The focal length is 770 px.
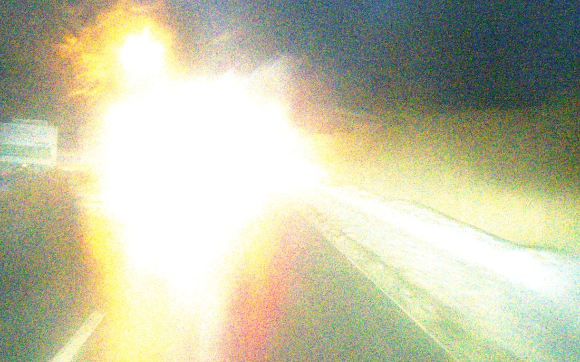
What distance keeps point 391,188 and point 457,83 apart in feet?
160

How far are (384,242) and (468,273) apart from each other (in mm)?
2869

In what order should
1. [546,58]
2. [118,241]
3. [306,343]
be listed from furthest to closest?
[546,58], [118,241], [306,343]

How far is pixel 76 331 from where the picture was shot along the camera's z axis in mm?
6564

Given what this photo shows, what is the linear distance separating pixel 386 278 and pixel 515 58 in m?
57.5

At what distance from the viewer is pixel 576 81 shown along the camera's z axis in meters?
9.98

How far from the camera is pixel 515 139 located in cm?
1217

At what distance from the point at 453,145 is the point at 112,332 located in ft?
34.1

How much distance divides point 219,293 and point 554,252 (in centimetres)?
434

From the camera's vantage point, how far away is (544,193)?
11.0 metres

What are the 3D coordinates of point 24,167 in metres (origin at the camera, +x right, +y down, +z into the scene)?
(-10.77, -0.50, 30.60)

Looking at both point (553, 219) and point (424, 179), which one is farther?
point (424, 179)

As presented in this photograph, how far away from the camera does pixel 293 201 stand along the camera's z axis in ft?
78.0

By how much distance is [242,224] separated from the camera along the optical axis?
1010 inches

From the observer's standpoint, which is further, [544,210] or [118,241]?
[118,241]

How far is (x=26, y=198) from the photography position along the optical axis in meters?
20.8

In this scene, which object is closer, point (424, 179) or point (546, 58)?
point (424, 179)

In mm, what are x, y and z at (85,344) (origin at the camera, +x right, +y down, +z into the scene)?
(-1655, 1264, 6189)

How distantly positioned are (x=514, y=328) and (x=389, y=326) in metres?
1.13

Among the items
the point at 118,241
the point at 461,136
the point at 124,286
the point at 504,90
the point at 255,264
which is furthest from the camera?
the point at 504,90

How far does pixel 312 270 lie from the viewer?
33.9 feet

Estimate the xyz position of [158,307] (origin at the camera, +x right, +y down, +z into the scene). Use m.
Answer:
(-1.31, 1.20, 7.60)

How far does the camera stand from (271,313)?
7.46 meters
